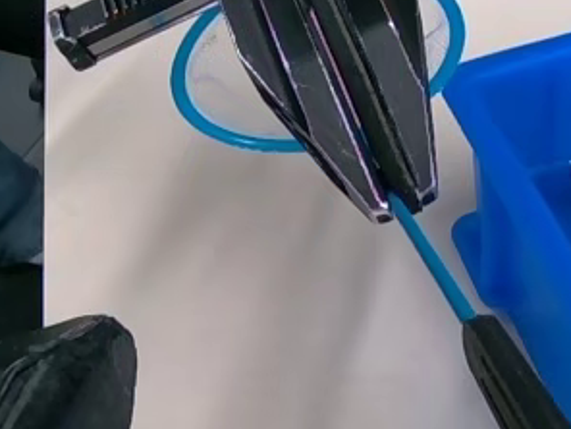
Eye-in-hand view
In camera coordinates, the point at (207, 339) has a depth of 30 cm.
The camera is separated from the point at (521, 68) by 24 cm.
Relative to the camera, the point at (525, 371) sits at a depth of 8 cm.
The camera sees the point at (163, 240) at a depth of 34 cm.
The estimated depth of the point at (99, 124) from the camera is 40 cm.
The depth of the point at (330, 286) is 30 cm.
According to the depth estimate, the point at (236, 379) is 28 cm from the camera.
